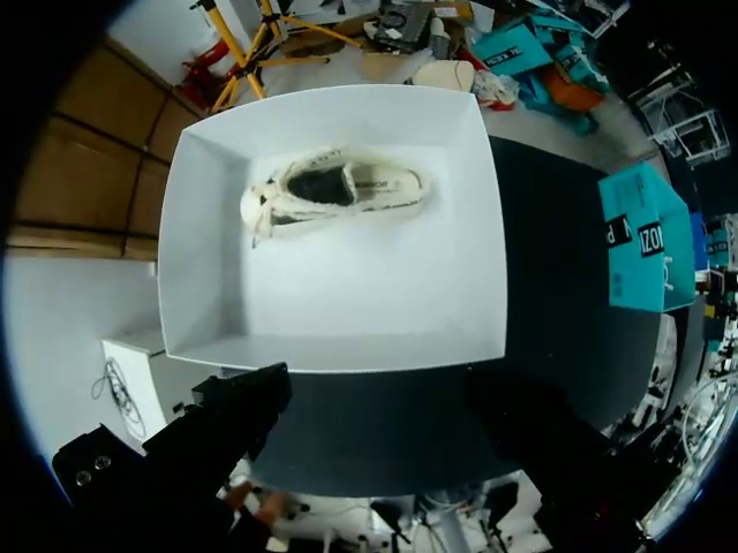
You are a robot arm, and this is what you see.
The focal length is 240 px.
depth from camera for the box at <347, 300>
In cm, please.
=> That's 34.6 centimetres.
depth from camera for the spot at <572, 219>
In cm, please.
=> That's 34.7 centimetres.
depth from camera for the spot at <491, 315>
In cm, please.
=> That's 23.7 centimetres.
depth from camera for the spot at <429, 290>
In cm, please.
=> That's 34.5 centimetres.
